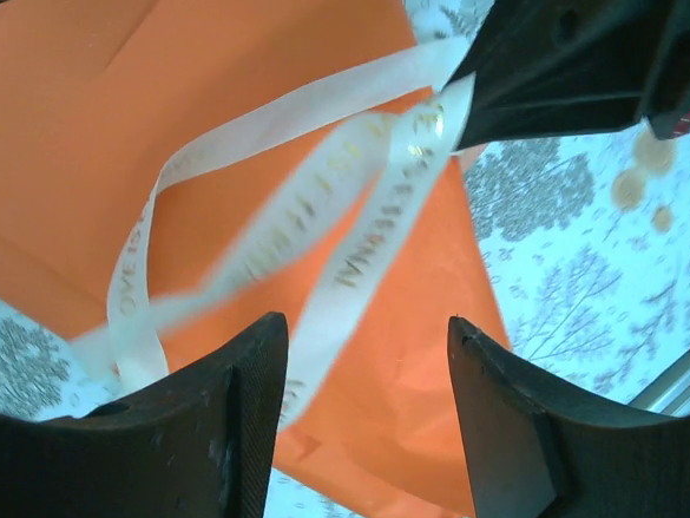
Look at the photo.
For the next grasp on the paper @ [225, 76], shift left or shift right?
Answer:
Left.
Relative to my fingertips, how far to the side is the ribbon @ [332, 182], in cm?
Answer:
1.3cm left.
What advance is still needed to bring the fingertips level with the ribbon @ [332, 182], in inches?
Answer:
1.9in.
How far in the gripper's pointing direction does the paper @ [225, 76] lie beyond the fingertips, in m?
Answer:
0.157m.
